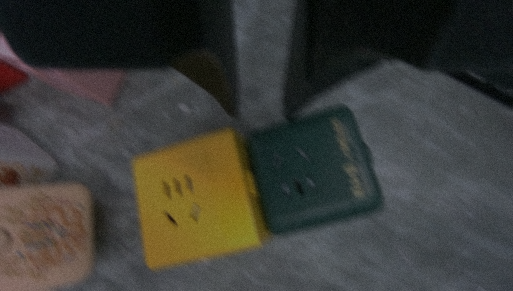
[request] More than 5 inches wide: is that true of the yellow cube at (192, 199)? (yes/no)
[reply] No.
